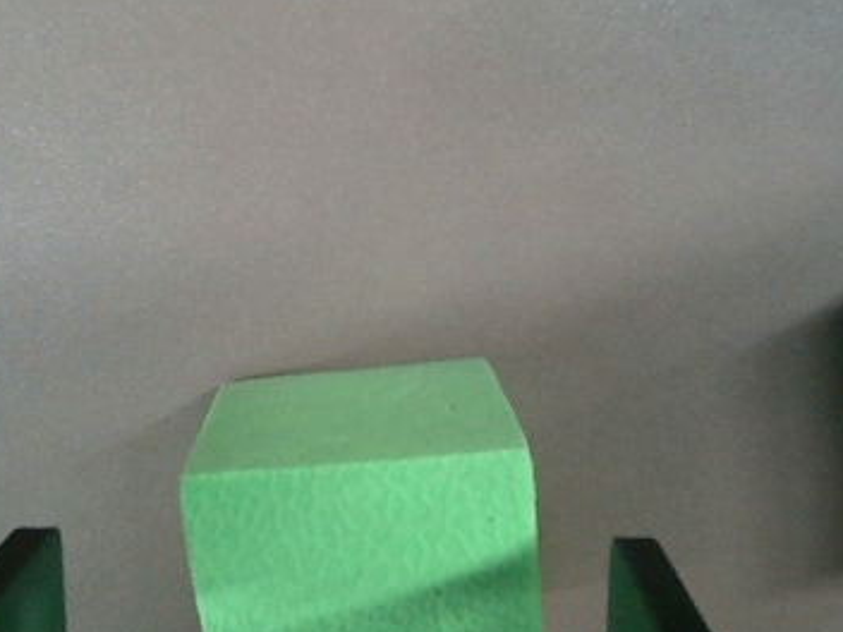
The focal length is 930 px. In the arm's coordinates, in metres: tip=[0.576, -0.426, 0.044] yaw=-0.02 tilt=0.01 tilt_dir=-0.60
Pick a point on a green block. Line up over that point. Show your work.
Green block: at (358, 503)
Where the gripper would land: (337, 583)
Offset right in the picture ≈ 0.005 m
Offset up in the picture ≈ 0.019 m
Picture right, in the arm's axes = (cos(yaw), sin(yaw)) = (cos(-0.02), sin(-0.02)) = (1.000, -0.020)
Picture up, in the arm's axes = (-sin(yaw), cos(yaw)) = (0.020, 1.000)
Move = offset right × picture right + offset up × picture up = 0.005 × (1.000, -0.020) + 0.019 × (0.020, 1.000) = (0.005, 0.019) m
New position = tip + move = (0.576, -0.426) + (0.005, 0.019) = (0.581, -0.407) m
Length of the move = √(0.005² + 0.019²) = 0.01965 m
Lined up before moving (within 0.02 m)? 0.01965 < 0.02, so yes
